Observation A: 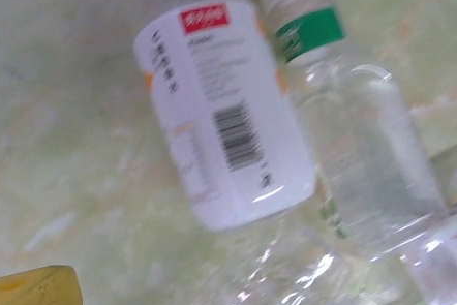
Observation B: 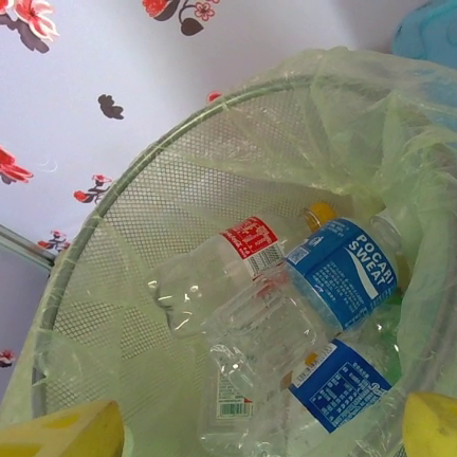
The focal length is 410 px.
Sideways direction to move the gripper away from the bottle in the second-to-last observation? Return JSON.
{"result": "left"}
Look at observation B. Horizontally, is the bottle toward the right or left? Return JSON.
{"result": "right"}
